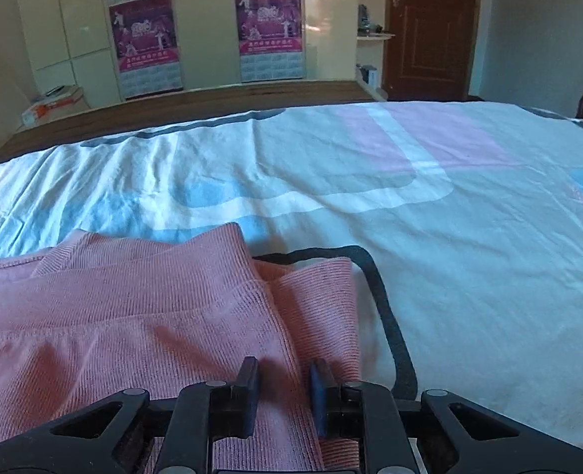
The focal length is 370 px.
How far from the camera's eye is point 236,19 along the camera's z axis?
194.5 centimetres

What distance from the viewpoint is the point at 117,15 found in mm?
1781

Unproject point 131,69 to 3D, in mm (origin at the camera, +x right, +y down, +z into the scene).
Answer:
(-975, -1064, 2013)

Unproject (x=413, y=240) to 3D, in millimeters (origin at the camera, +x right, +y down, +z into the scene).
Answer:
(77, 1, 229)

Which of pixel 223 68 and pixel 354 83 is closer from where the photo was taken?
pixel 354 83

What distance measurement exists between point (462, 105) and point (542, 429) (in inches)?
16.04

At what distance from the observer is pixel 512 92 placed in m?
2.359

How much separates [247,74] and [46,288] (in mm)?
2229

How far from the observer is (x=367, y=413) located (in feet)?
0.249

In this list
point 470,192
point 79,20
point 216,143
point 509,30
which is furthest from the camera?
point 509,30

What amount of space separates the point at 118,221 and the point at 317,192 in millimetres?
152

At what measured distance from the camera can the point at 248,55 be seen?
2.096 m

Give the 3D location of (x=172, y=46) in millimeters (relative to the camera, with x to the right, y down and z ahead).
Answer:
(-706, -1171, 1975)

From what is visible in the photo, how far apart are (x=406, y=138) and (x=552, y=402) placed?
275mm

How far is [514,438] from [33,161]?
501 millimetres

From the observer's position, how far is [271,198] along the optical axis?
271 millimetres

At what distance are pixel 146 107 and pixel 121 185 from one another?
1.536 meters

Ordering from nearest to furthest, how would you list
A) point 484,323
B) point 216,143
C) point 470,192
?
point 484,323
point 470,192
point 216,143

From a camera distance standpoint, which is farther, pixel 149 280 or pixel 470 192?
pixel 470 192

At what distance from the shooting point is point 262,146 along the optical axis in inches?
13.37

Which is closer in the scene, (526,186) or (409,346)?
(409,346)

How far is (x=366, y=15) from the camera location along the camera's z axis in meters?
2.294

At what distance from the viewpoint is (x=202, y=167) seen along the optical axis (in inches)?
12.38
